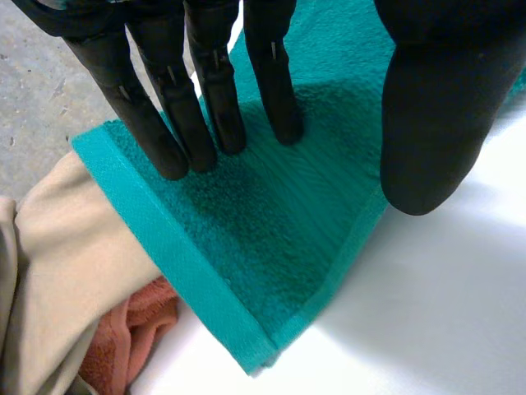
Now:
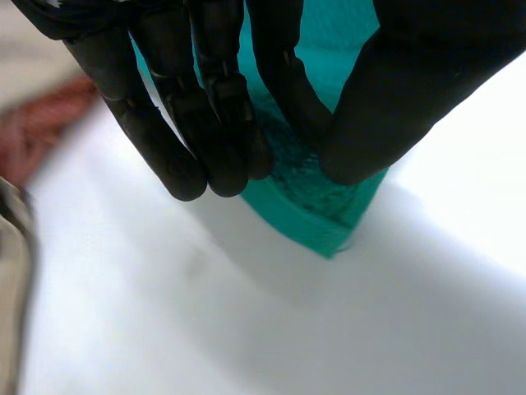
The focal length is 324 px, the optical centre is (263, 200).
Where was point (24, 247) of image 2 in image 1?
out of view
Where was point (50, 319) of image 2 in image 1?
out of view
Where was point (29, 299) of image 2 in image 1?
out of view
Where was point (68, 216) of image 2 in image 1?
out of view
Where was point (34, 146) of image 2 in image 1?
[143, 333]
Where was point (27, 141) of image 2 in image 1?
[135, 329]
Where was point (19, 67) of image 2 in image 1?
[126, 238]
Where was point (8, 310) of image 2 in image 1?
out of view
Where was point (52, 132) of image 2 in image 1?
[166, 309]
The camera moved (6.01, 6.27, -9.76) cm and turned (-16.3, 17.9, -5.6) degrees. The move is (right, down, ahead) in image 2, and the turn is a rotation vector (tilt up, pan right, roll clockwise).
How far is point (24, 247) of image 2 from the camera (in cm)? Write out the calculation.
In image 1: out of view, so can't triangulate
Depth ≈ 24.1 cm
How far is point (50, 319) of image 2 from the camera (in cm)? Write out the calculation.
In image 1: out of view, so can't triangulate
Depth ≈ 21.3 cm
